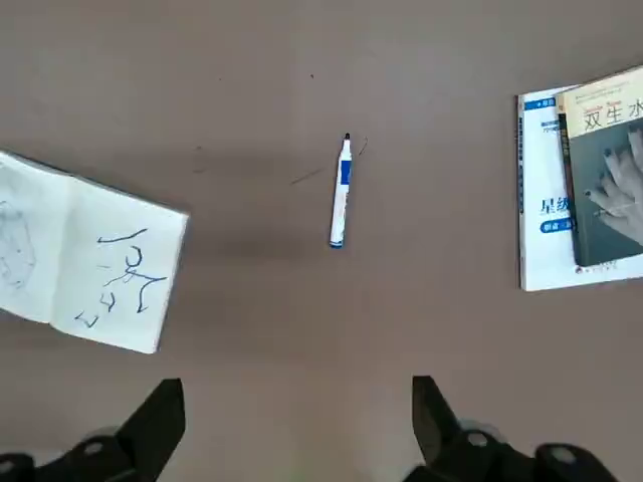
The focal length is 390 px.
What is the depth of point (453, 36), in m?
0.42
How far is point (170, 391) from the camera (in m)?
0.13
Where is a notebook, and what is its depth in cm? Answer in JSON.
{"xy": [90, 266], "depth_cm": 49.8}
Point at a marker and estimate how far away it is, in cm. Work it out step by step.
Pixel: (340, 196)
Opposite edges: (335, 248), (348, 132)
Apparent size = √((348 - 335)² + (248 - 132)²) = 117 px
Real size ≈ 13.8 cm
Depth = focal length · real size / apparent size = 390 · 13.8 / 117 = 46.0 cm
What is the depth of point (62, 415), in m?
0.58
